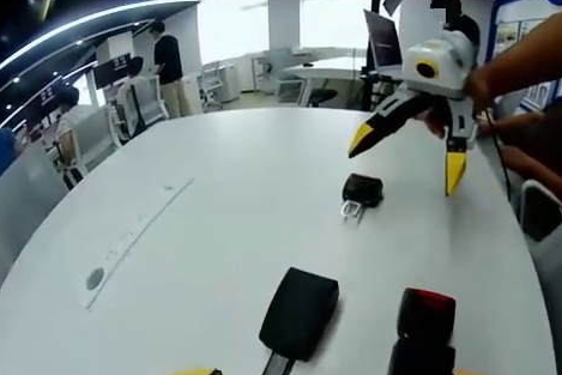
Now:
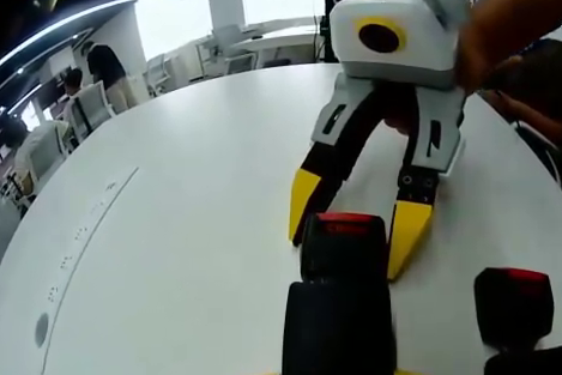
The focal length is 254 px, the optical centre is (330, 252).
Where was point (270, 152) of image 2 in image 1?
[295, 191]
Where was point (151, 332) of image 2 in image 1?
[194, 290]
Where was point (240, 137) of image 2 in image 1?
[276, 173]
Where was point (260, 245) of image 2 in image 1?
[275, 252]
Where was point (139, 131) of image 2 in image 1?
[196, 144]
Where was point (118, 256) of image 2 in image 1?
[175, 241]
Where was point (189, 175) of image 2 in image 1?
[236, 196]
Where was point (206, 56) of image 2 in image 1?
[260, 72]
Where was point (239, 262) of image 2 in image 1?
[260, 260]
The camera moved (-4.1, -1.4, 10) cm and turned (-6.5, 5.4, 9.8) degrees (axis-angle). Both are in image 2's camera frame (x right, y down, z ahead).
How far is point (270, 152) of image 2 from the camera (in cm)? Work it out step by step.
In image 1: (295, 191)
Lens distortion: too large to triangulate
Depth by eye ~ 24.5 cm
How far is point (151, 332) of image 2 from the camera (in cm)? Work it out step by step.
In image 1: (194, 290)
Lens distortion: too large to triangulate
Depth by eye ~ 13.7 cm
